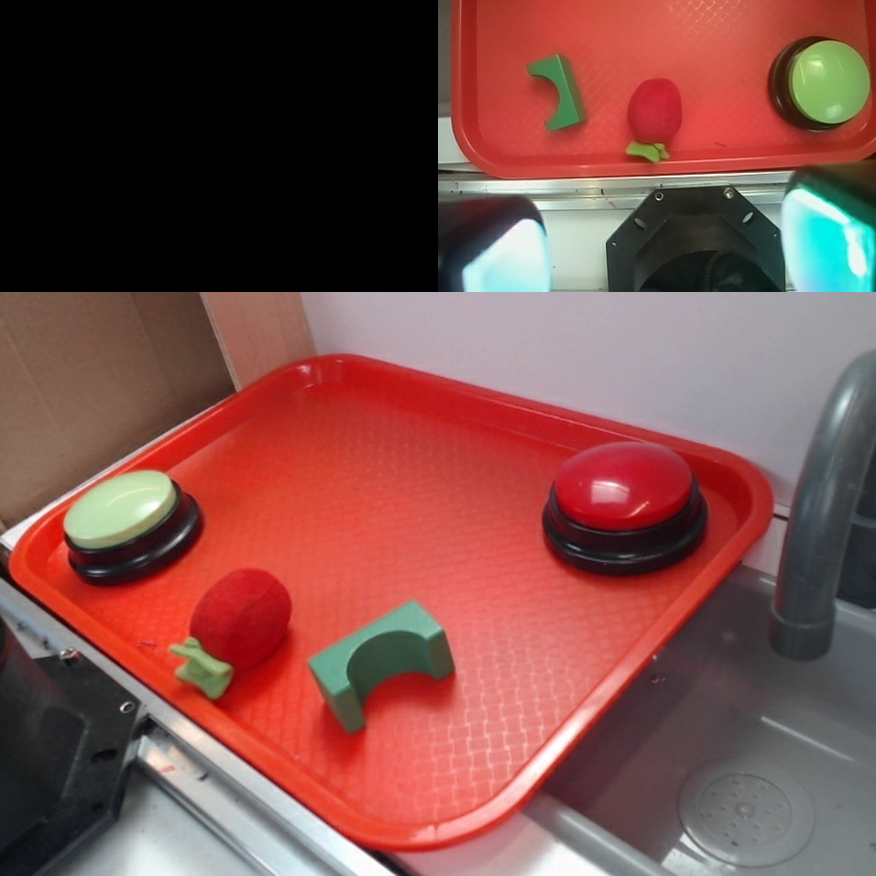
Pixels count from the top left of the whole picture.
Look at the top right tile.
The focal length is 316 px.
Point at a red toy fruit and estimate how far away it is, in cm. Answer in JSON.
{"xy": [654, 109], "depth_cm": 24.7}
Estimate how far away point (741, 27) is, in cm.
29.2
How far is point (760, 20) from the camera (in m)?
0.293
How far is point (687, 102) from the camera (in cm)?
28.7
